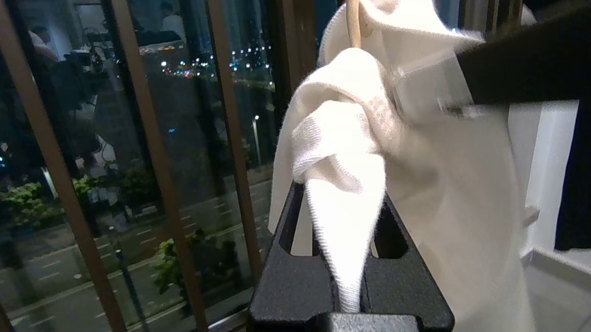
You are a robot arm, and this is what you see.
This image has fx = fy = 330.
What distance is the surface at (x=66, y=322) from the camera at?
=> 54.0 cm
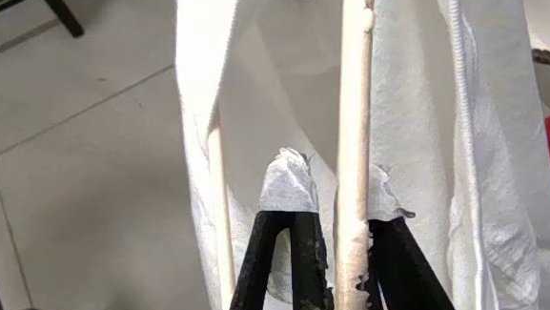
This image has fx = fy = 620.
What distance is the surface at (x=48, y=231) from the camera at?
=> 111.0 cm
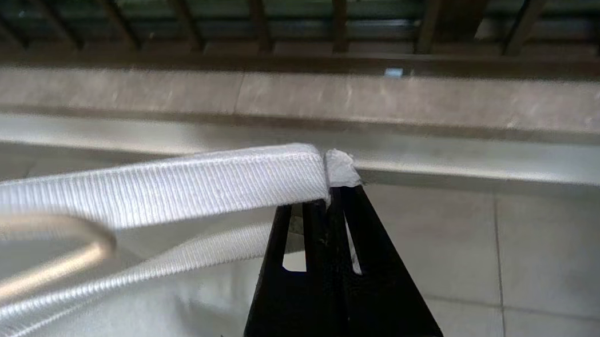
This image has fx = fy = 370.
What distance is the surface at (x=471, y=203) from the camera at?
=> 78.4 cm
